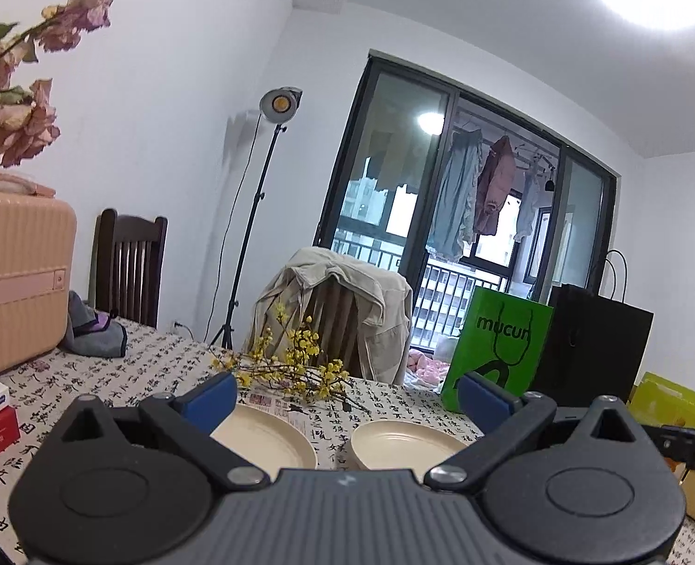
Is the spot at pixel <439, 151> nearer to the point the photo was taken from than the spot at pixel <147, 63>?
No.
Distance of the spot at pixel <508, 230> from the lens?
From the lens, the spot at pixel <508, 230> is about 3.46 m away.
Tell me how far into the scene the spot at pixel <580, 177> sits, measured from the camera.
Looking through the camera, the spot at pixel <580, 177> is about 2.43 m away.
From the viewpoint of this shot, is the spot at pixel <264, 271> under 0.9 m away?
No.
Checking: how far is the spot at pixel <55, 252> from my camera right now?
The depth of the spot at pixel <55, 252> is 0.38 m.
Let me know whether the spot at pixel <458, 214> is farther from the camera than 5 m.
No.
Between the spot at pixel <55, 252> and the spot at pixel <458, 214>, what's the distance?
The direct distance between the spot at pixel <55, 252> and the spot at pixel <458, 214> works out to 2.84 m.
